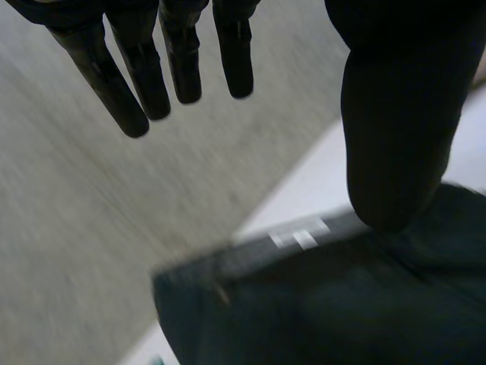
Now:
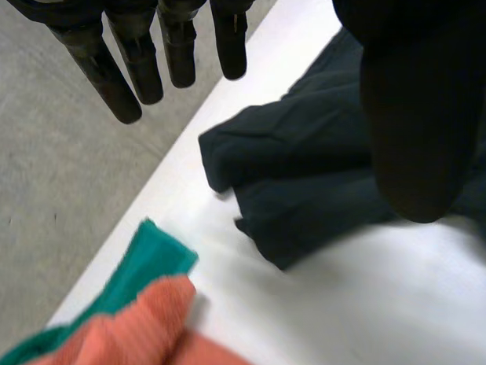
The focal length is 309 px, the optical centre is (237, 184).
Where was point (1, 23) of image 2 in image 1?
[87, 172]
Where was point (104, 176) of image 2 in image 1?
[136, 296]
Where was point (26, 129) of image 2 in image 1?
[83, 251]
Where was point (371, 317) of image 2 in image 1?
out of view
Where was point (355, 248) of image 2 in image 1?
out of view
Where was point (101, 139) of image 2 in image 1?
[141, 263]
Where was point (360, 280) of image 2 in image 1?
out of view
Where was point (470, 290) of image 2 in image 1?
out of view
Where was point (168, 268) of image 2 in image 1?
out of view
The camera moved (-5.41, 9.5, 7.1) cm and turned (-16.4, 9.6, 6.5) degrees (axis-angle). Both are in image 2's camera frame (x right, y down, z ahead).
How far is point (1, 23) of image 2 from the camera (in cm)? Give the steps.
Same point in image 1: (87, 172)
Lens distortion: small
Without the rotation = (87, 172) rotated by (16.4, -9.6, -6.5) degrees = (1, 97)
Shift in y = 97 - 23 = 74 px
Pixels from centre = 97 - 184 = -87 px
Depth = (focal length * move down - pixels from centre * move ahead) / shift = (309 * 9.5 - (-87) * 7.1) / 74 = (2935.5 - (-617.7)) / 74 = 3553.2 / 74 = 48.0 cm
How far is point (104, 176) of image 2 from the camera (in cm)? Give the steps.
Same point in image 1: (136, 296)
Lens distortion: small
Without the rotation = (136, 296) rotated by (16.4, -9.6, -6.5) degrees = (92, 221)
Shift in y = 221 - 176 = 45 px
Pixels from centre = 221 - 184 = 37 px
Depth = (focal length * move down - pixels from centre * move ahead) / shift = (309 * 9.5 - 37 * 7.1) / 45 = (2935.5 - 262.7) / 45 = 2672.8 / 45 = 59.4 cm
